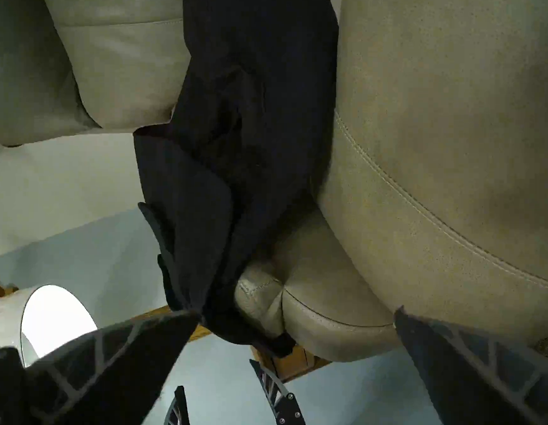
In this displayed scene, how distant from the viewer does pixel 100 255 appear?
141.9cm

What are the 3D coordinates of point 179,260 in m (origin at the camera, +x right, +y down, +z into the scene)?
(-0.107, 0.053, 0.344)

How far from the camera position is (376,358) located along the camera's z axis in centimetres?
108.4

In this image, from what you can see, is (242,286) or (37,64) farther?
(37,64)

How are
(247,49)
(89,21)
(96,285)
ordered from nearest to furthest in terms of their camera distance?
(247,49), (89,21), (96,285)

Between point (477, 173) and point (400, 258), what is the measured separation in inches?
4.34

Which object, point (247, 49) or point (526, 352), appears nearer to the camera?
point (526, 352)

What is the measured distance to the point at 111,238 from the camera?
148.0cm

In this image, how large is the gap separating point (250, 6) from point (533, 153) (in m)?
0.25

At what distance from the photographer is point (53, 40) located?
51.1 centimetres

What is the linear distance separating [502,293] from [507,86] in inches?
5.66

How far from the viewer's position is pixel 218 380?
1.06 meters

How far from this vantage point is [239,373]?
1.08m

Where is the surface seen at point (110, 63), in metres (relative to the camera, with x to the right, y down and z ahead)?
(-0.281, -0.257, 0.510)

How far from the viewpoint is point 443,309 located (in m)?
0.24

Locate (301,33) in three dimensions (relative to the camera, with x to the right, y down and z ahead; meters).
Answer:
(0.021, -0.144, 0.241)

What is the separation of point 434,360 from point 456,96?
13.0 cm

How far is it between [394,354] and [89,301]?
4.223 ft

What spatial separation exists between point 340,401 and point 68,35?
4.094ft

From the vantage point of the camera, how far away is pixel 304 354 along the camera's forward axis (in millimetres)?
689

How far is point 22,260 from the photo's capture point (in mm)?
1418

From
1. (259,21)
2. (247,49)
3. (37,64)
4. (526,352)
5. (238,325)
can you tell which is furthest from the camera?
(37,64)

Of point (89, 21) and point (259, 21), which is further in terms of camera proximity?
point (89, 21)
